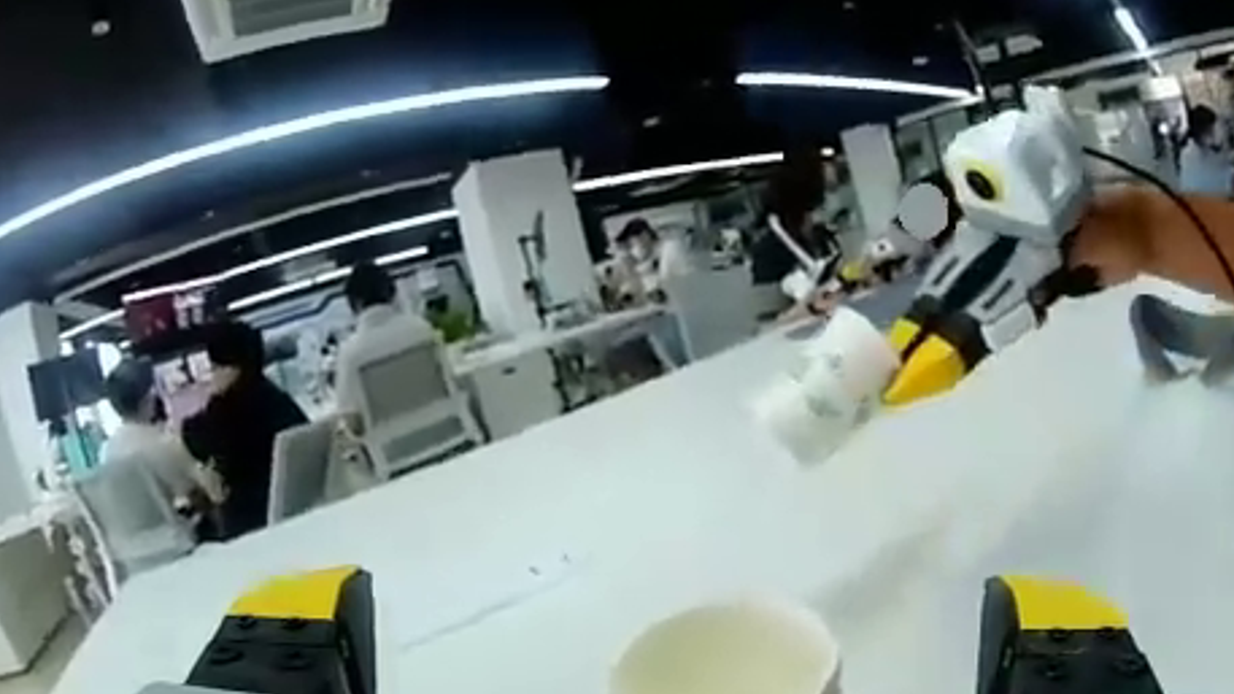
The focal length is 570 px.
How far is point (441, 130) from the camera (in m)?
4.560
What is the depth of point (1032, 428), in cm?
49.8
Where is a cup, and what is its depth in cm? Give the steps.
Location: (819, 403)
Opposite edges: (780, 445), (881, 333)
Size in the image = √((881 − 780)² + (445 − 333)²) = 151 px
Actual size ≈ 8.7 cm
Depth = focal length × actual size / size in the image = 570 × 8.7 / 151 = 32.8 cm
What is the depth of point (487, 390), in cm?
282.4
